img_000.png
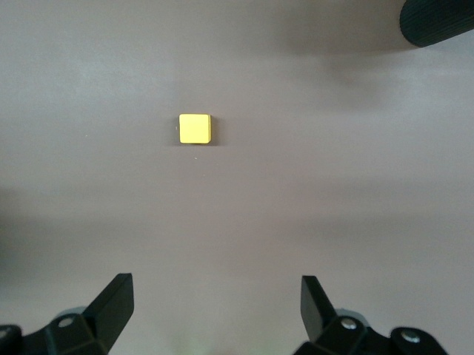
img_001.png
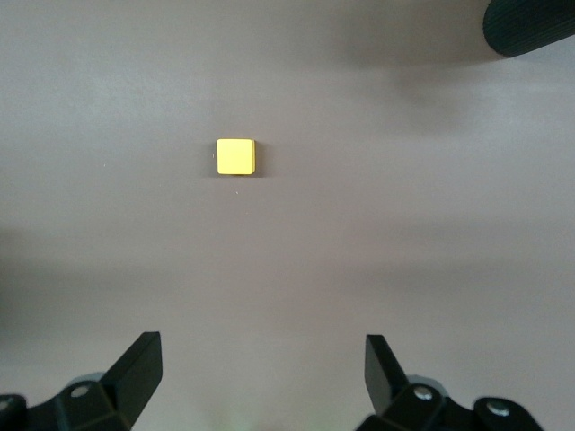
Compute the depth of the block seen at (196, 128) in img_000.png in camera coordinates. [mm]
497 millimeters.
